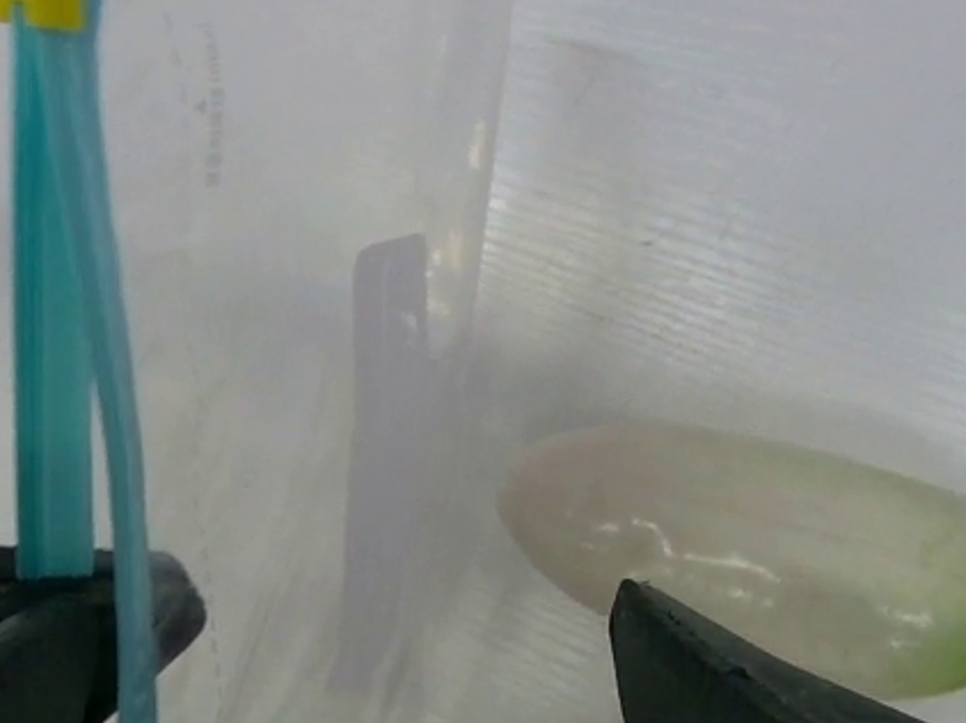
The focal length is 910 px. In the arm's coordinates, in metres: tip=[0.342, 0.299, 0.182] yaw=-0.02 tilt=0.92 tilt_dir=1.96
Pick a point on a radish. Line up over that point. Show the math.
Radish: at (864, 573)
Going straight down, the gripper lands at: (549, 545)
Offset right in the picture ≈ 0.075 m
Offset up in the picture ≈ -0.003 m
Picture right, in the arm's axes = (cos(yaw), sin(yaw)) = (cos(-0.02), sin(-0.02)) = (1.000, -0.020)
Picture up, in the arm's axes = (-sin(yaw), cos(yaw)) = (0.020, 1.000)
Move = offset right * picture right + offset up * picture up = 0.075 * (1.000, -0.020) + (-0.003) * (0.020, 1.000) = (0.075, -0.005) m
Goal = tip + move = (0.342, 0.299) + (0.075, -0.005) = (0.417, 0.294) m
Length of the move = sqrt(0.075^2 + (-0.005)^2) = 0.075 m
Already lined up (within 0.02 m)? 0.075 >= 0.02, so no
